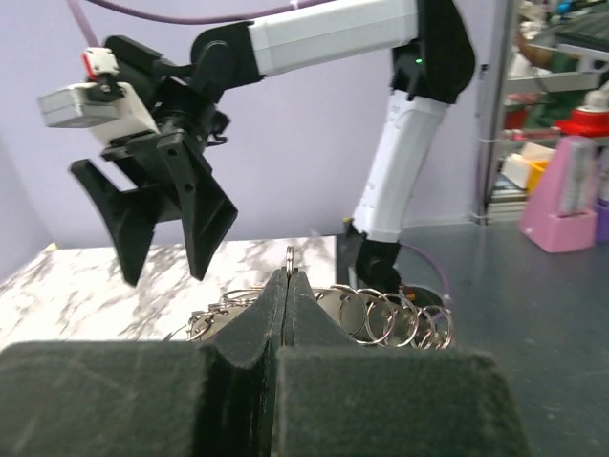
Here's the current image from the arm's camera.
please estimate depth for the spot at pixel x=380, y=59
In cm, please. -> Approx. 71 cm
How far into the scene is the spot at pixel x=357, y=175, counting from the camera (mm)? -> Approx. 823 mm
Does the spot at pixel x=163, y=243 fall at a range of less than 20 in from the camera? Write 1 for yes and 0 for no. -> 0
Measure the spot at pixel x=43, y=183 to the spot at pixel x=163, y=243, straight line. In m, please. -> Approx. 0.31 m
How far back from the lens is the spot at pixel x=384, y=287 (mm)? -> Approx. 532 mm
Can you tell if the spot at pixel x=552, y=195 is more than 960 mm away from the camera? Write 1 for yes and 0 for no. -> 0
